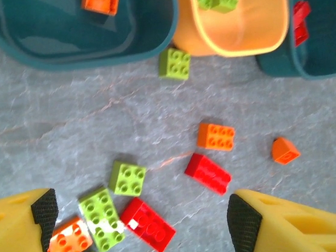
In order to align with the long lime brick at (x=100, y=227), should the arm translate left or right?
The long lime brick at (x=100, y=227)? left.
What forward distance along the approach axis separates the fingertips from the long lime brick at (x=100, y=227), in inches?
Around 4.0 inches to go.
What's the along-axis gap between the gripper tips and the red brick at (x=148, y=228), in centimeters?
11.4 centimeters from the fingertips.
